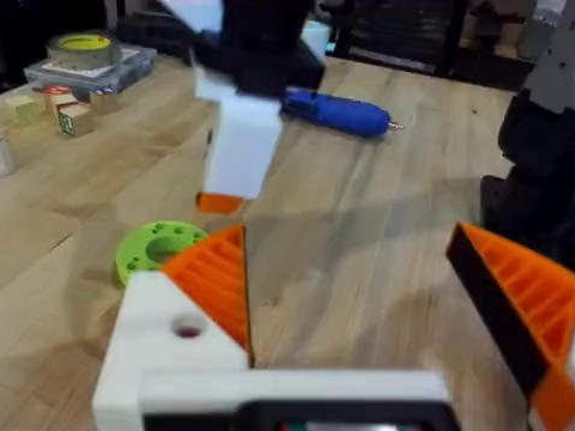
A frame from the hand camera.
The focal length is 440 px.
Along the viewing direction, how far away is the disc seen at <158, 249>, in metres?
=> 0.393 m
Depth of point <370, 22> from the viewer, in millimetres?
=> 1715 mm
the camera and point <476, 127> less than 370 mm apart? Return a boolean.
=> false
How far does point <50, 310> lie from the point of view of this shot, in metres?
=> 0.334 m
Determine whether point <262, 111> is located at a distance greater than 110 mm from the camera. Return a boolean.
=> true
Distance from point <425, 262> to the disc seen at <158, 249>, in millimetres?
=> 259 mm
